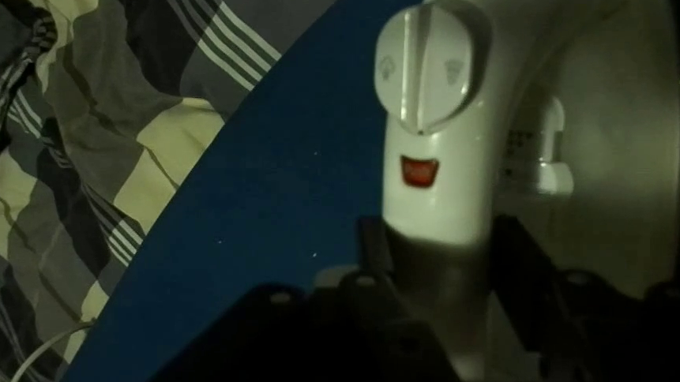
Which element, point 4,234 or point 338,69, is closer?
point 338,69

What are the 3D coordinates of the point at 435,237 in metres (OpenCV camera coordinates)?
(0.024, 0.012, 0.148)

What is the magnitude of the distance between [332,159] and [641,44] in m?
0.169

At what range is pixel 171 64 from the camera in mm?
410

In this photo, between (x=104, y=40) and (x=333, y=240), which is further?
(x=104, y=40)

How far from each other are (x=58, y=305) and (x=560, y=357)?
57.5 centimetres

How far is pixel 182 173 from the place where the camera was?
41.5cm

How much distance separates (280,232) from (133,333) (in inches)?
8.36

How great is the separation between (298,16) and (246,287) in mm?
176

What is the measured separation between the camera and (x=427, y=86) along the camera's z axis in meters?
0.138

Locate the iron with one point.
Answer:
[579,95]

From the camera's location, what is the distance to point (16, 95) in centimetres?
57.3

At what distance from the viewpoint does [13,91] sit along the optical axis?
1.886 feet

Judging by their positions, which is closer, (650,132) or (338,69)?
(650,132)

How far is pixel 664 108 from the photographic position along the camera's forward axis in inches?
7.41

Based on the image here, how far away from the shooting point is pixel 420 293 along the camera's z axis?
6.00 inches

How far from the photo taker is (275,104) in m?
0.329

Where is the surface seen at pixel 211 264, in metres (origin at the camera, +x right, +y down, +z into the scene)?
(-0.088, 0.051, 0.398)
